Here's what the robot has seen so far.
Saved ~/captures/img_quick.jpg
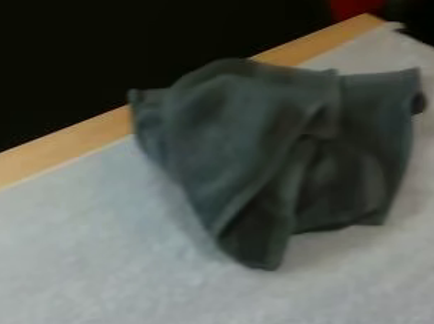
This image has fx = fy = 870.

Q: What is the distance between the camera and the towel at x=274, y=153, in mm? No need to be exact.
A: 628 mm.
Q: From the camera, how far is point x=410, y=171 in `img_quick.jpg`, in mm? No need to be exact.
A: The camera is 709 mm from point x=410, y=171 in `img_quick.jpg`.
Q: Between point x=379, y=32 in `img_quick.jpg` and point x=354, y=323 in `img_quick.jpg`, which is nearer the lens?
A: Point x=354, y=323 in `img_quick.jpg`, by the look of it.
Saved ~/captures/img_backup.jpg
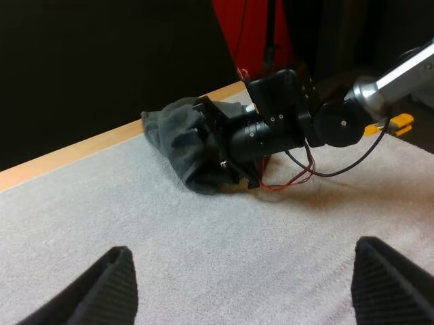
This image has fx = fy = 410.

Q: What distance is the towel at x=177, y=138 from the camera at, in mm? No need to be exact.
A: 640 mm from the camera.
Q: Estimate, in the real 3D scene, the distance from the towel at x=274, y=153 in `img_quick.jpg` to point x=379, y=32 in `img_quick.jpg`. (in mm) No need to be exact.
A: 336 mm or so.
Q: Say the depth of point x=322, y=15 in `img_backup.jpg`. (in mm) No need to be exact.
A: 1316 mm from the camera.
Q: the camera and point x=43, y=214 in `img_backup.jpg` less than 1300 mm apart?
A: yep
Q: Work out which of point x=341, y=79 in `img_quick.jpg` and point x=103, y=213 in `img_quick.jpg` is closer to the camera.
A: It's point x=103, y=213 in `img_quick.jpg`.
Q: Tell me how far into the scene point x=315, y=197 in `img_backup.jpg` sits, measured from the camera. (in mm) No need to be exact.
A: Depth: 619 mm.
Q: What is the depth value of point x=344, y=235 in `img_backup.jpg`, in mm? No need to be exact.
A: Estimated at 557 mm.
